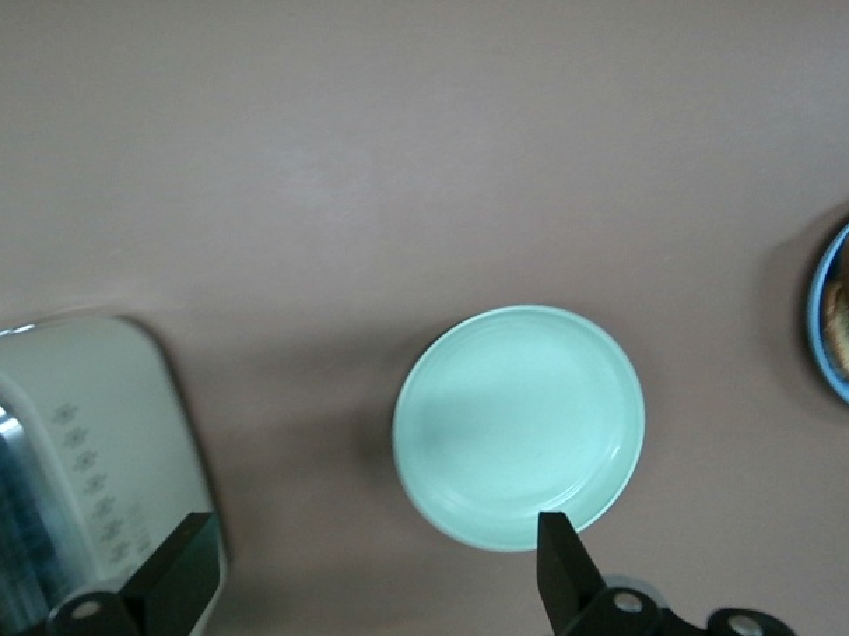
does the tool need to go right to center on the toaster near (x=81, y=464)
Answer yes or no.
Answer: no
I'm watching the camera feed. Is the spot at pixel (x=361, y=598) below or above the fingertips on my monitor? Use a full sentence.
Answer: The spot at pixel (x=361, y=598) appears below the fingertips in the camera image.
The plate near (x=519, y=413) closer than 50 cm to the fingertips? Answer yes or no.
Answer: yes
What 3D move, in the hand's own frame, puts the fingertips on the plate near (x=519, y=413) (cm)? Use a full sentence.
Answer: The gripper should go 9.5 cm right, 3.9 cm down and 27.2 cm forward.
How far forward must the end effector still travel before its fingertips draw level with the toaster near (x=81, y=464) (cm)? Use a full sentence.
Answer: Along the tool axis, the toaster near (x=81, y=464) sits beyond the tool tip by 10.7 cm.
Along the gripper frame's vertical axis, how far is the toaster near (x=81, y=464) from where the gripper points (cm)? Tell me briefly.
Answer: Go 2.2 cm down.
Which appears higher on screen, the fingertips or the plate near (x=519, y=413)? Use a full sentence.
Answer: In the image, the plate near (x=519, y=413) appears higher than the fingertips.
